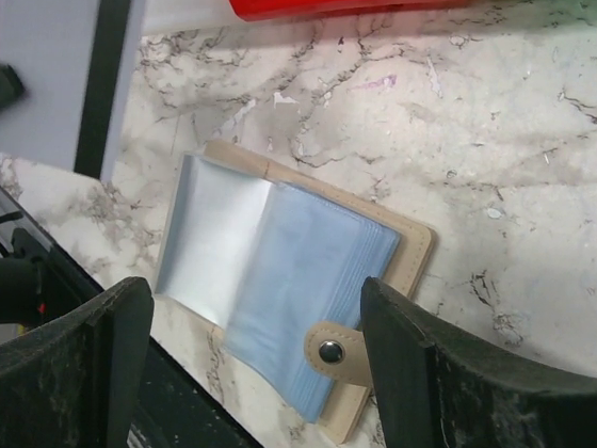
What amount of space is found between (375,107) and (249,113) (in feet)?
0.281

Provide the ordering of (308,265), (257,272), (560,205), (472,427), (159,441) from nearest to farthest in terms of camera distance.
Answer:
1. (472,427)
2. (560,205)
3. (308,265)
4. (257,272)
5. (159,441)

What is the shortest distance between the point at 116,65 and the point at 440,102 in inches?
5.28

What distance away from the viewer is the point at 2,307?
0.393 metres

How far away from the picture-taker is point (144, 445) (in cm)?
30.4

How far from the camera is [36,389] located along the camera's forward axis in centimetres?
7.5

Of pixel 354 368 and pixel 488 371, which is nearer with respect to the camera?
pixel 488 371

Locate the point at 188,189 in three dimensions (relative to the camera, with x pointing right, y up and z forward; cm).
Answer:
(-6.2, 1.9, 25.6)

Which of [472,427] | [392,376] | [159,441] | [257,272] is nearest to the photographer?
[472,427]

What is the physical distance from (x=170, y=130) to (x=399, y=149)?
0.184 metres

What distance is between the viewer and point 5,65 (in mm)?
181

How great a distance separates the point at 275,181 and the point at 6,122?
128 millimetres

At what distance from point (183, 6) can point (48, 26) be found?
0.342 feet

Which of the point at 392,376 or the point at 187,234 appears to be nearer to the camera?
the point at 392,376

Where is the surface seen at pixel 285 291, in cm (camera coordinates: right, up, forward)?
(-0.7, -3.3, 22.5)

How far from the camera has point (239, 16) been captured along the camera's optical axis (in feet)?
0.783

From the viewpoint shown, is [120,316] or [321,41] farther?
[321,41]

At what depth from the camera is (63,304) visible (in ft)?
1.317

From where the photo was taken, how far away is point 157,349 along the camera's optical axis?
31.3 centimetres

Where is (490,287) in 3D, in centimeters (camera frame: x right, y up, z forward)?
(7.1, -2.4, 17.6)

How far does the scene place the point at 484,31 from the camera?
0.615ft

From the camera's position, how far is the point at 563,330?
0.159 metres

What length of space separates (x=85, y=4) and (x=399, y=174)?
0.474 ft
